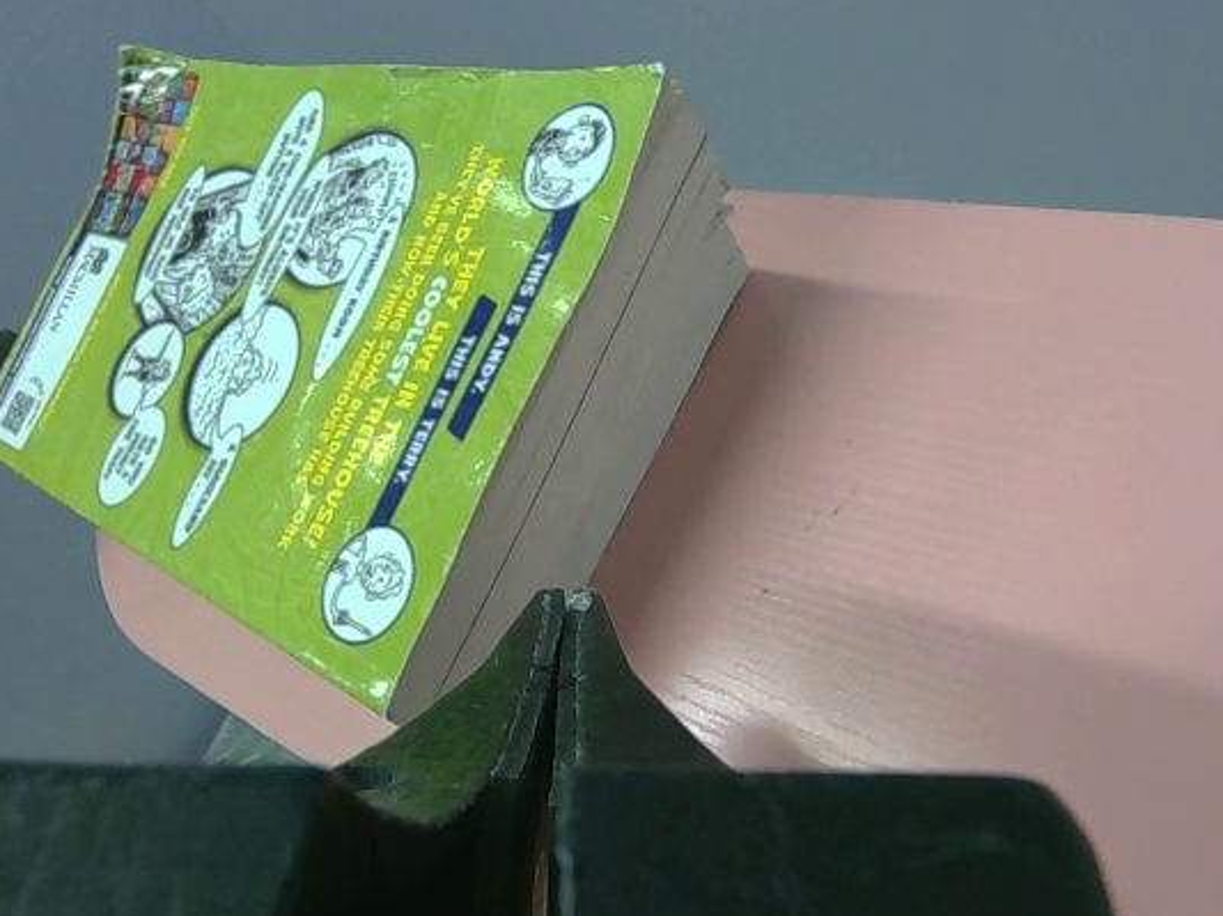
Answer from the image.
Before I do anything, I need to know how wide the green book at column 368, row 329 is. Measure in cm. A rough figure will do.
13 cm
